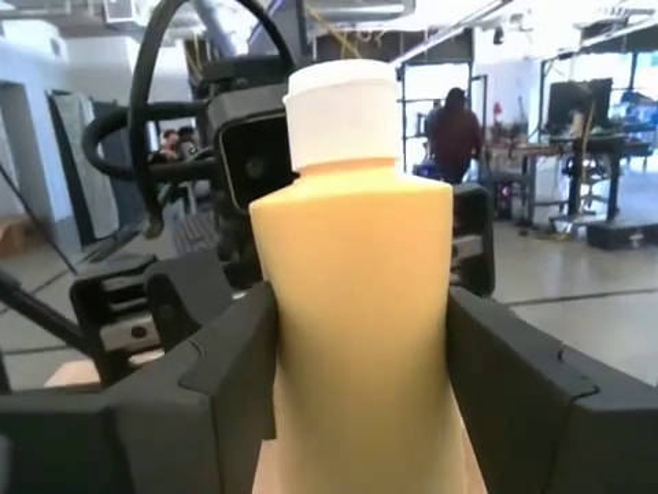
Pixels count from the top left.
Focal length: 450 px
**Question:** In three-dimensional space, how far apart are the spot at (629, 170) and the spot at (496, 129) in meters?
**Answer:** Approximately 1.71 m.

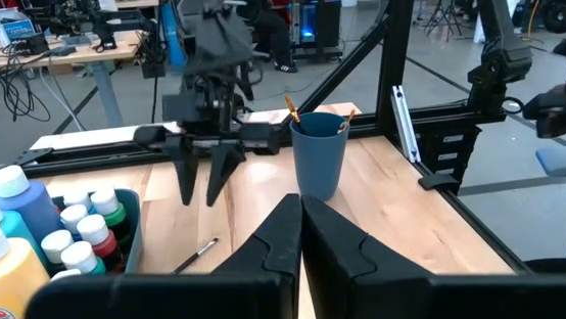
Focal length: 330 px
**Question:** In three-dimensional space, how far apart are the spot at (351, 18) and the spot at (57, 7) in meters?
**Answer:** Approximately 3.70 m.

